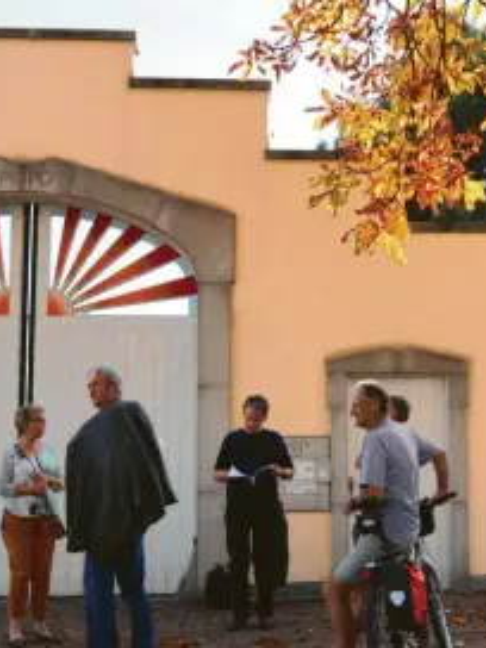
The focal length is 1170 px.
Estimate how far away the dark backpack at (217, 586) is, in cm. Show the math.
Edges: (217, 563), (217, 610)
Real size ≈ 40.1 cm
Size in the image = 610 - 563 = 47 px
Distance from the camera = focal length * real size / size in the image = 1170 * 40.1 / 47 = 998.2 cm
